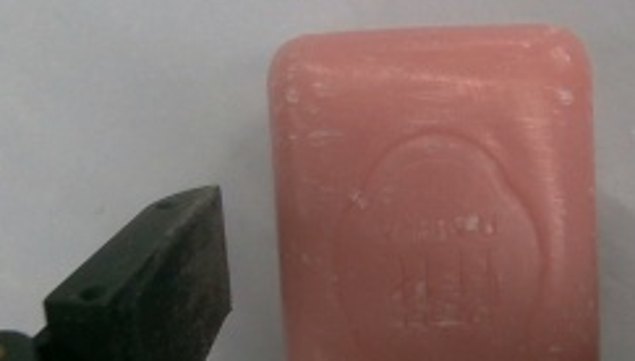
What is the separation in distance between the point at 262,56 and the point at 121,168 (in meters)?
0.037

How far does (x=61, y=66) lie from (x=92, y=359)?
0.077 m

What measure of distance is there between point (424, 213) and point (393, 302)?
14 millimetres

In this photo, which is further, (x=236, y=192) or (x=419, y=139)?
(x=236, y=192)

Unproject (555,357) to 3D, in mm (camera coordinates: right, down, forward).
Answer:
(36, 27, 81)

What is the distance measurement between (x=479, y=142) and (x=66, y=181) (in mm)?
87

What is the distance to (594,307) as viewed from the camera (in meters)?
0.081

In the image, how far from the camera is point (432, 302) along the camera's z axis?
0.083 m

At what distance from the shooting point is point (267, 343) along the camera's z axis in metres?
0.118

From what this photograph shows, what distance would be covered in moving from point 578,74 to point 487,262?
31mm

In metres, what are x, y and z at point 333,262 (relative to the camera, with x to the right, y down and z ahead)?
(0.003, 0.012, 0.086)

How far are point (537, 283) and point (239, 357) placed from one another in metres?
0.065

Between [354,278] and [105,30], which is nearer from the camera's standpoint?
[354,278]

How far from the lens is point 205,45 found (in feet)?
0.388

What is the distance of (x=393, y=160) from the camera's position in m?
0.084

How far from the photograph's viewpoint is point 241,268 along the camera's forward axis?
0.387 ft

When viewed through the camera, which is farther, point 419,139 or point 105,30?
point 105,30

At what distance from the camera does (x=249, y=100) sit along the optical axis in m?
0.117

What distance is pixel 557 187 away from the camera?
0.262ft

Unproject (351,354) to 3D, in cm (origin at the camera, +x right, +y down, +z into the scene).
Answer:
(0.5, 2.6, 8.6)

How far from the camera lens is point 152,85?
0.396 ft
